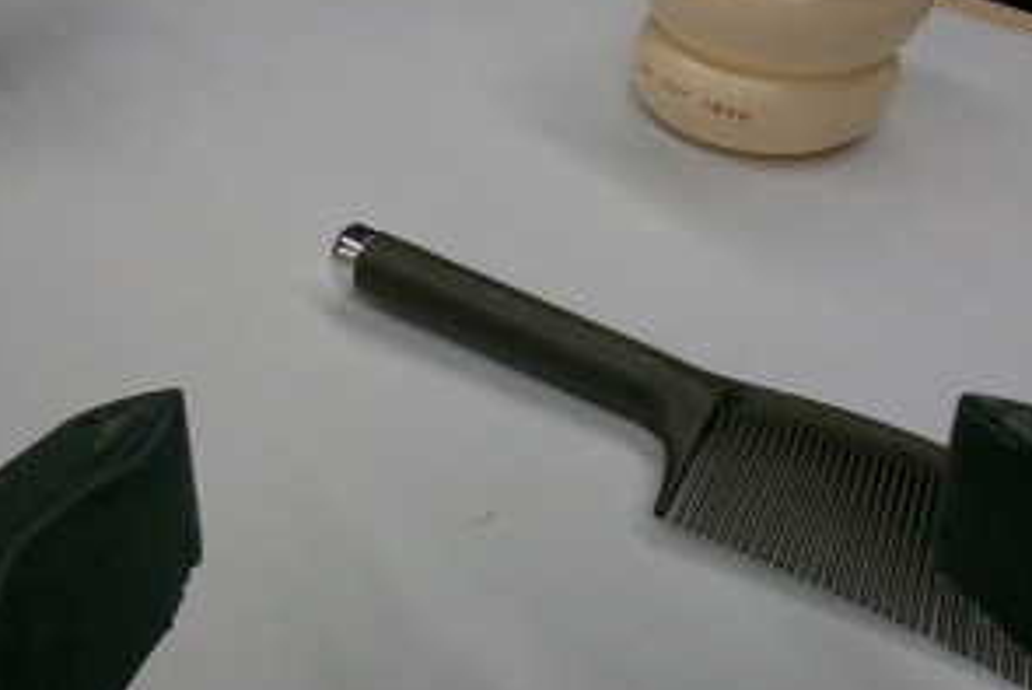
<question>If every pixel's x is replaced by image width minus x, does the comb at [802, 485] then sit to the left or right of the handle at [498, 320]?</question>
<answer>left</answer>
<question>Cropping steadily from the right border, which object starts losing pixels first: the handle at [498, 320] or the comb at [802, 485]?</question>
<answer>the comb</answer>
<question>Using top-left origin pixel coordinates, which of the comb at [802, 485] or the handle at [498, 320] has the minimum vertical coordinate?</question>
<answer>the handle</answer>
